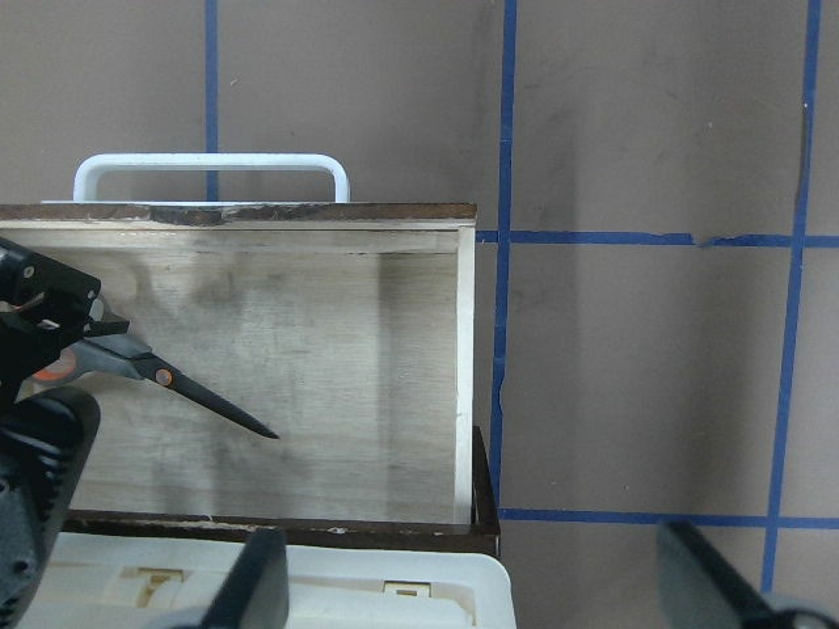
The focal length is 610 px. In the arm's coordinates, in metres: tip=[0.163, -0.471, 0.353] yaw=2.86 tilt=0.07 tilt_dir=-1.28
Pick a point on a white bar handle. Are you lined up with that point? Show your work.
White bar handle: pixel (95, 167)
Going straight down, the gripper lands at: (458, 402)
Error right in the picture ≈ -0.216 m
Error up in the picture ≈ 0.143 m
Picture right, in the arm's axes = (cos(yaw), sin(yaw)) = (cos(2.86), sin(2.86)) = (-0.961, 0.278)
Picture up, in the arm's axes = (-sin(yaw), cos(yaw)) = (-0.278, -0.961)
Move = error right × picture right + error up × picture up = -0.216 × (-0.961, 0.278) + 0.143 × (-0.278, -0.961) = (0.168, -0.197) m
Target = tip + move = (0.163, -0.471) + (0.168, -0.197) = (0.331, -0.668) m
Length of the move = √(0.168² + (-0.197)²) = 0.259 m
Lined up (within 0.02 m)? 0.259 ≥ 0.02, so no
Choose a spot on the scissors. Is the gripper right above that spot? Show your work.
Scissors: pixel (121, 354)
Going straight down, the gripper lands at: (458, 402)
Error right in the picture ≈ -0.204 m
Error up in the picture ≈ 0.028 m
Picture right, in the arm's axes = (cos(yaw), sin(yaw)) = (cos(2.86), sin(2.86)) = (-0.961, 0.278)
Picture up, in the arm's axes = (-sin(yaw), cos(yaw)) = (-0.278, -0.961)
Move = error right × picture right + error up × picture up = -0.204 × (-0.961, 0.278) + 0.028 × (-0.278, -0.961) = (0.188, -0.084) m
Target = tip + move = (0.163, -0.471) + (0.188, -0.084) = (0.351, -0.555) m
Length of the move = √(0.188² + (-0.084)²) = 0.206 m
Lined up (within 0.02 m)? 0.206 ≥ 0.02, so no
